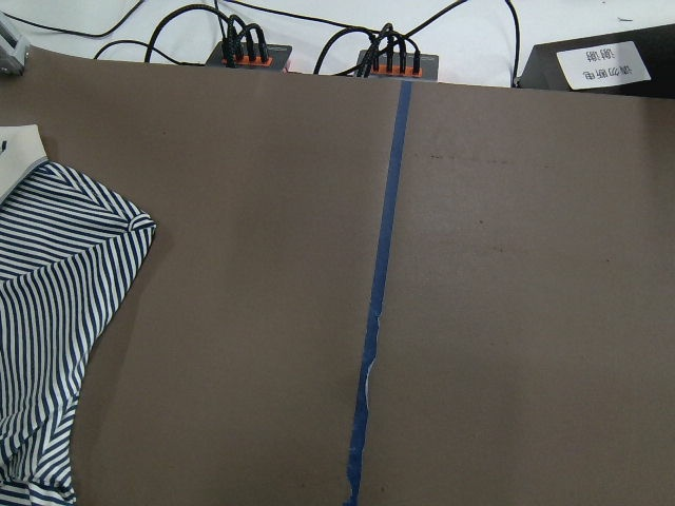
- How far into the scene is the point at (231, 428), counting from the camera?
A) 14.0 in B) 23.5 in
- A
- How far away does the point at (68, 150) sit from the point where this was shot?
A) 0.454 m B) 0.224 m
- A
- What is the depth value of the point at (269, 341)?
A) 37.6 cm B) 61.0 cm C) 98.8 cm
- A
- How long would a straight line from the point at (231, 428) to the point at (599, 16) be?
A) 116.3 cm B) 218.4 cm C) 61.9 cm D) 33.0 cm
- C
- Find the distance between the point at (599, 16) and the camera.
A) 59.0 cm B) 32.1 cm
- A
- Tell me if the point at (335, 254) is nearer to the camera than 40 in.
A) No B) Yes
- B
